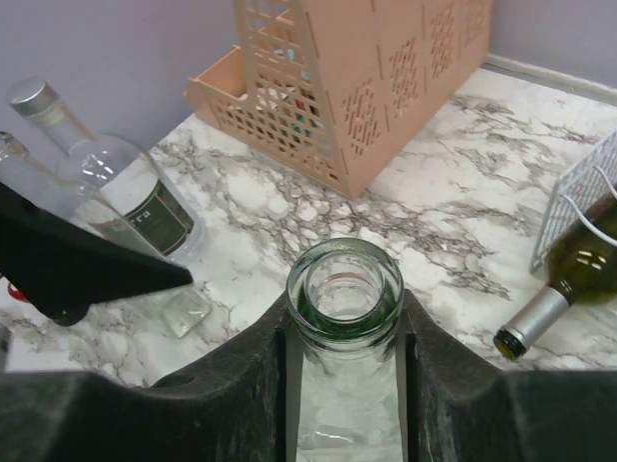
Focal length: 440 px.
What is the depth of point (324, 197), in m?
0.548
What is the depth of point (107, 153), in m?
0.406
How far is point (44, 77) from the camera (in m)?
0.533
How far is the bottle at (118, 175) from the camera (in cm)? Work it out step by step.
Actual span ≈ 22.7 cm
Edge pixels: (8, 92), (202, 239)
Span in pixels = √((202 - 8)² + (239 - 92)²) = 243 px
Depth = focal length × actual span / span in pixels = 440 × 22.7 / 243 = 41.1 cm
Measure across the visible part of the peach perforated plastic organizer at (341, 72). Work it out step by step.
Actual span ≈ 37.0 cm
Edge pixels: (187, 99), (447, 99)
Span in pixels = 447 - 187 = 260 px
